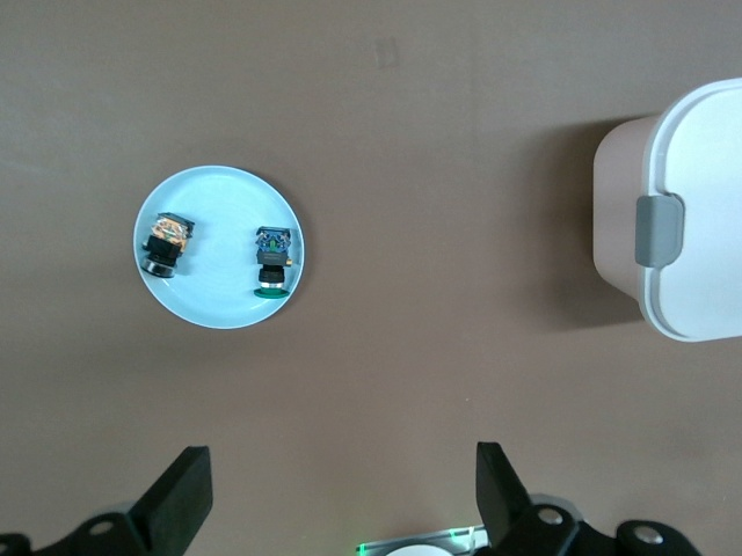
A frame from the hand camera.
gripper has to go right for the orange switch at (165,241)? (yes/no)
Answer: No
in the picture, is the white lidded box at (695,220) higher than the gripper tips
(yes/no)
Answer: Yes.
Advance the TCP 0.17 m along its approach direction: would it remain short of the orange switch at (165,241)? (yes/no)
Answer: Yes
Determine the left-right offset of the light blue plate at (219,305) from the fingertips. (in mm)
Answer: Should be 173 mm to the left.
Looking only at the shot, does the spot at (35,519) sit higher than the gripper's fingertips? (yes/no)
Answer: No.
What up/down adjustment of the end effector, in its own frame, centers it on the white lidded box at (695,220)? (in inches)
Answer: Shift 3.8 in up.
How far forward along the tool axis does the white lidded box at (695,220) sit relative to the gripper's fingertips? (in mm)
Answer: It's 238 mm.
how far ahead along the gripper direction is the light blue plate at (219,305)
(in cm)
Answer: I'd say 36.7 cm.
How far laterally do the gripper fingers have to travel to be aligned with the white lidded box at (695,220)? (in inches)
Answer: Looks like 11.5 in to the right.
